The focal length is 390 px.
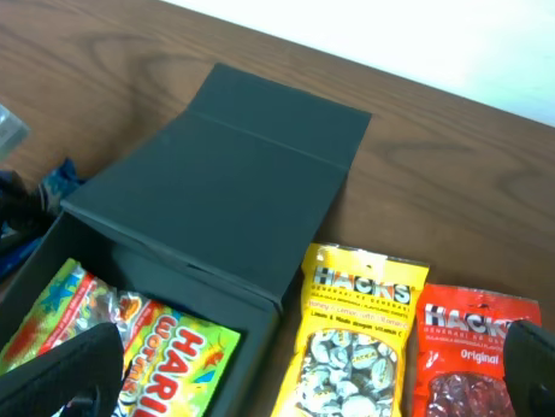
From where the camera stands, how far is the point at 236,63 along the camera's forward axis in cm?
48.5

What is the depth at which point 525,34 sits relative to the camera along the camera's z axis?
36.8cm

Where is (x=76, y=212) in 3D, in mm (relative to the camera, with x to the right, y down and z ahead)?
(-164, 3, 332)

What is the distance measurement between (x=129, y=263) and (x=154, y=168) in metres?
0.097

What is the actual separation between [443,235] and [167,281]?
27.5 centimetres

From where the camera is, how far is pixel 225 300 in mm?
372

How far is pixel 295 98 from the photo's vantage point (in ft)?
1.498

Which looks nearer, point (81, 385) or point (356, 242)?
point (81, 385)

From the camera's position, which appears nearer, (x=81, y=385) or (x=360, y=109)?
(x=81, y=385)

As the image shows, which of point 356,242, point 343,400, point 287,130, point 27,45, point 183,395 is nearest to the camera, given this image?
point 343,400

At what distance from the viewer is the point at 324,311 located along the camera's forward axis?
0.338m

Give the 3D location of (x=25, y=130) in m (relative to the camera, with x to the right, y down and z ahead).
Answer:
(-0.200, -0.062, 0.325)

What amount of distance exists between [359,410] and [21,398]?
29.2cm

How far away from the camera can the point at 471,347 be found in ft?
1.028

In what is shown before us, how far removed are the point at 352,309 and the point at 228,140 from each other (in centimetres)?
21.9

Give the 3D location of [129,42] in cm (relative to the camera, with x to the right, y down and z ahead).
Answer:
(-18.7, -21.0, 51.0)

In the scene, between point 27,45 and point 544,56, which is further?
point 27,45

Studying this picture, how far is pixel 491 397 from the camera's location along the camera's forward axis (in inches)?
11.73

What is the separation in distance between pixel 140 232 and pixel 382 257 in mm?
212

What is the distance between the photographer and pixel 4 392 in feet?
0.222

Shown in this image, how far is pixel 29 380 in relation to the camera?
0.072 m

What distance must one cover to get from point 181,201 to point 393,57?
302 millimetres

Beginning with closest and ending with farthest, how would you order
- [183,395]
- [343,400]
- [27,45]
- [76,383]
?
[76,383]
[343,400]
[183,395]
[27,45]
